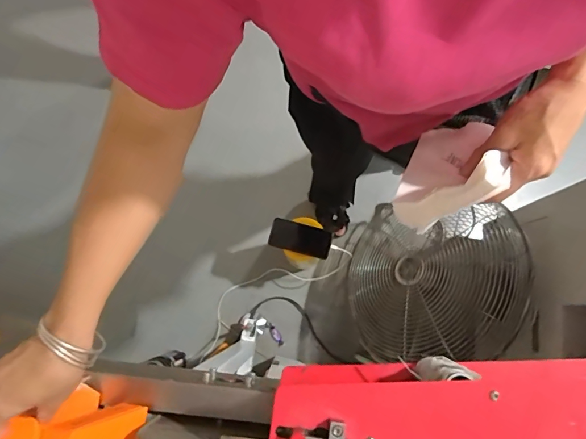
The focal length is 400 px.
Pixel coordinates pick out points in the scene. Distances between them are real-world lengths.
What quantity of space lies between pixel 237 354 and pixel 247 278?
9.81 inches

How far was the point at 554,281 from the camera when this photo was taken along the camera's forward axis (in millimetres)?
810

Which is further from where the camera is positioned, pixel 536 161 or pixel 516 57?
pixel 536 161

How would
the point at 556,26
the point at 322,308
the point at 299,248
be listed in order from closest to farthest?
the point at 556,26
the point at 299,248
the point at 322,308

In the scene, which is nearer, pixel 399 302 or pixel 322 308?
pixel 399 302

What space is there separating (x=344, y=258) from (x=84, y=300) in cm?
98.0

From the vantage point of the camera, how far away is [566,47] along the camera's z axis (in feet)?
0.830

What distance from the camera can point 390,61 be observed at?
23.8 centimetres

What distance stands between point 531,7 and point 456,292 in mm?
765

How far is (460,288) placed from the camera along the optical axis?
891 mm

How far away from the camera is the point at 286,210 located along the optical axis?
1.336 meters

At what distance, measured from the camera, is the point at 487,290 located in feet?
2.839

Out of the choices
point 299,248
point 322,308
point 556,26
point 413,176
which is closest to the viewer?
point 556,26

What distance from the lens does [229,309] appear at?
127.8 centimetres

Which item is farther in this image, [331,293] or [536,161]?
[331,293]

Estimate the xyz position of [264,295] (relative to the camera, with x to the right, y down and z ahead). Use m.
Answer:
(-0.093, 0.246, 1.292)

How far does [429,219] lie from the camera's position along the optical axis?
1.310 ft

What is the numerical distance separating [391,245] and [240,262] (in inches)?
19.55

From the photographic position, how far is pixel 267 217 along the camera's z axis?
4.401 feet

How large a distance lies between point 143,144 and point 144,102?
0.038 meters

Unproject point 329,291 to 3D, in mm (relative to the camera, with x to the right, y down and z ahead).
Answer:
(120, 234, 1288)

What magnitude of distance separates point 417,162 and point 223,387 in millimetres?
400

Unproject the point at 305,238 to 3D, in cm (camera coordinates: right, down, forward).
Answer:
(3.3, 4.9, 103.7)
